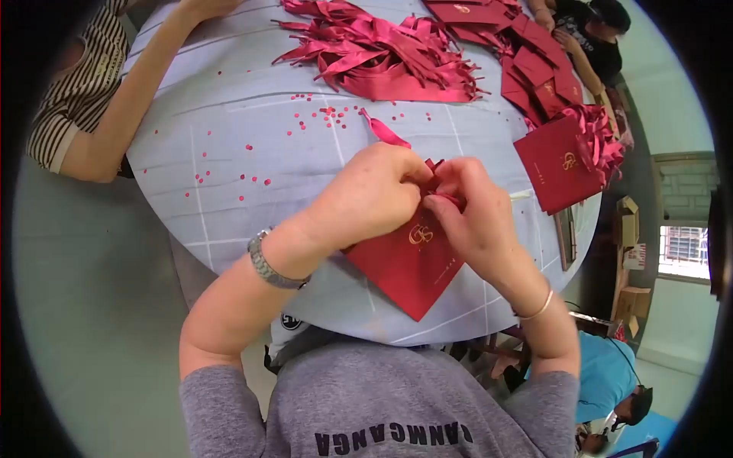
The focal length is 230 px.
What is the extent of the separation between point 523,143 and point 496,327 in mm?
320

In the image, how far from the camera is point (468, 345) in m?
1.300

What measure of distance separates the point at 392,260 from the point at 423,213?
0.197ft

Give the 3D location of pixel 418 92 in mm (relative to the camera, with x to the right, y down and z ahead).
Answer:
(65, -201, 266)

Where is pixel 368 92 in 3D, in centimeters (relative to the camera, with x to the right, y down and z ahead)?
(-0.2, -18.2, 24.4)

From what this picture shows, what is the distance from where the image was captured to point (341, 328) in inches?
10.02

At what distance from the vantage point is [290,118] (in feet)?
0.746

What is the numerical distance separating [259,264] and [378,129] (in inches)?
7.46

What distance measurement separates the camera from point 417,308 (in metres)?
0.273

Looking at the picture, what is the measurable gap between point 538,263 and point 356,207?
0.383 m

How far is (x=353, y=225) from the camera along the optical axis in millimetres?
151

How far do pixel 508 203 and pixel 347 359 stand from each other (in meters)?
0.246

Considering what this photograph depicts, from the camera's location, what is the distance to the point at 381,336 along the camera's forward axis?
269mm

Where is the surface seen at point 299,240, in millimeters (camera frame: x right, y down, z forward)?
(-47, 0, 151)

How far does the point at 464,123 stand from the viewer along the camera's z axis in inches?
11.58

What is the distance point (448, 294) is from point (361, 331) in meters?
0.122

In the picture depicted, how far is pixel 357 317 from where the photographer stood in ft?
0.851

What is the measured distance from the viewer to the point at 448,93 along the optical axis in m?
0.280
